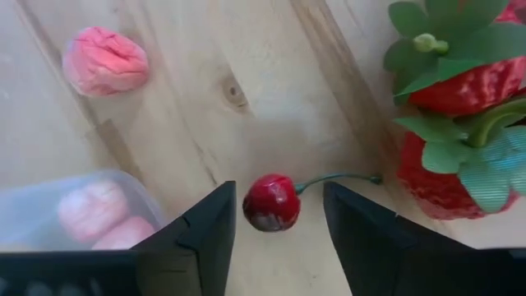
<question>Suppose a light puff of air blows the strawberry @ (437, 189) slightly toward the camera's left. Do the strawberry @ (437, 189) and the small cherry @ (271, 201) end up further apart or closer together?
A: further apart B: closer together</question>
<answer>B: closer together</answer>
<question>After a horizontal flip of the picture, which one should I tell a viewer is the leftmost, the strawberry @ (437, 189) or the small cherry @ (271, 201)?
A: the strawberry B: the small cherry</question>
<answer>A: the strawberry</answer>
